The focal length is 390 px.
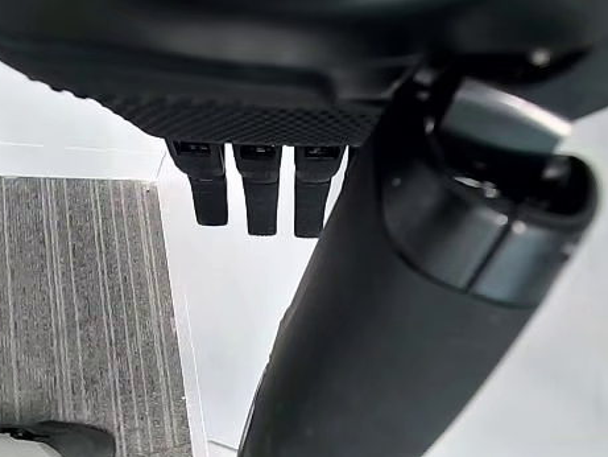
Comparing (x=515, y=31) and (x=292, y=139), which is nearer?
(x=515, y=31)

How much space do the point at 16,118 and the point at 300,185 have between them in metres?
0.50

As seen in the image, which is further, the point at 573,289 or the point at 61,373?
the point at 61,373

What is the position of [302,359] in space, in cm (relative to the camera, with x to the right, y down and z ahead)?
(0.0, 1.8, 5.2)

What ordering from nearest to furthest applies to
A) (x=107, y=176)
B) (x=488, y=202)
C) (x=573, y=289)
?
1. (x=488, y=202)
2. (x=573, y=289)
3. (x=107, y=176)

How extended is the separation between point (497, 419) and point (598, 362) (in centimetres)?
4.8

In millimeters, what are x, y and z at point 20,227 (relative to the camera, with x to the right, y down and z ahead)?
(-412, -1, 567)

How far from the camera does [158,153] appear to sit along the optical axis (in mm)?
608

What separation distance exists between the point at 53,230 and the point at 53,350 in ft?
0.58

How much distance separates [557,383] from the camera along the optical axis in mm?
145

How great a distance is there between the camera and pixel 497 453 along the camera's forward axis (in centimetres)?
16.1

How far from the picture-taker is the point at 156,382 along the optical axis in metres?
0.58

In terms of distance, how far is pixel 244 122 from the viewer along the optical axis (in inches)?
3.14

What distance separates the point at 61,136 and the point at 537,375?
0.58 metres

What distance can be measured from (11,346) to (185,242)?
27.2 centimetres

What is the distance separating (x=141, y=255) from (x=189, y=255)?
0.14 m

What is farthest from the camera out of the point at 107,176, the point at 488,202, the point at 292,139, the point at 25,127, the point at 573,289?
the point at 107,176

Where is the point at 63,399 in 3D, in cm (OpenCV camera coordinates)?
(-33.2, 23.7, 52.2)

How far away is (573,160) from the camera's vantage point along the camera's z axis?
0.159 feet

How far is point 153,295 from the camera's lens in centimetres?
62.0

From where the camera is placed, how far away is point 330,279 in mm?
48

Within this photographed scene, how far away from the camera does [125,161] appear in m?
0.61

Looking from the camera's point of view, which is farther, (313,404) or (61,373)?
(61,373)
